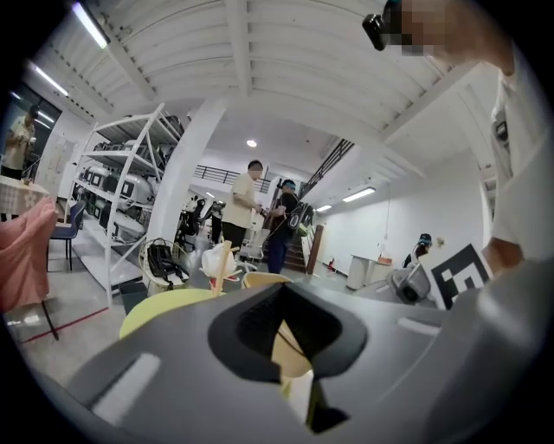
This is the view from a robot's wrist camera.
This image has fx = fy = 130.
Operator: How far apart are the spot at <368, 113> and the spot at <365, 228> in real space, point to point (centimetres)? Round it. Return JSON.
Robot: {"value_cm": 273}
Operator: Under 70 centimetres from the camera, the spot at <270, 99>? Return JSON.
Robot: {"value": false}
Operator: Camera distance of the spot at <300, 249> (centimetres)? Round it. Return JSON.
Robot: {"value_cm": 383}
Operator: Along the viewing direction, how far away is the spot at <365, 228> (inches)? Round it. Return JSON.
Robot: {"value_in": 122}
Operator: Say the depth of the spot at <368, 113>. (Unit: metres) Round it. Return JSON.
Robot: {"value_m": 1.21}
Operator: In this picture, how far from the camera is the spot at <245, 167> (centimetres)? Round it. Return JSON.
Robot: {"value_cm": 633}
